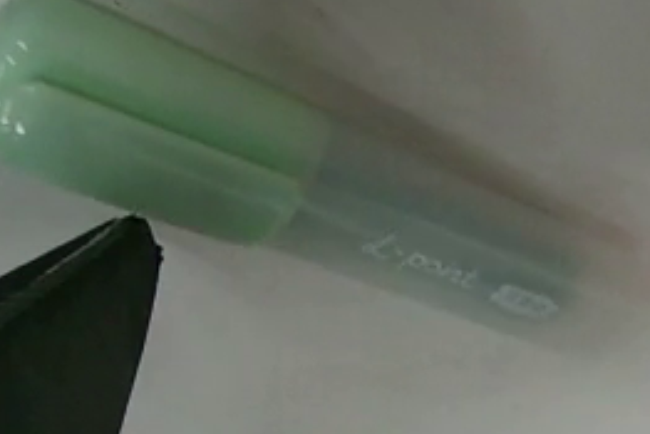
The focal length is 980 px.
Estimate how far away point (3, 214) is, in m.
0.15
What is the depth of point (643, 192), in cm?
16.7
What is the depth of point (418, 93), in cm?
14.5
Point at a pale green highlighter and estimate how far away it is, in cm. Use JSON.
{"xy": [120, 112], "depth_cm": 12.5}
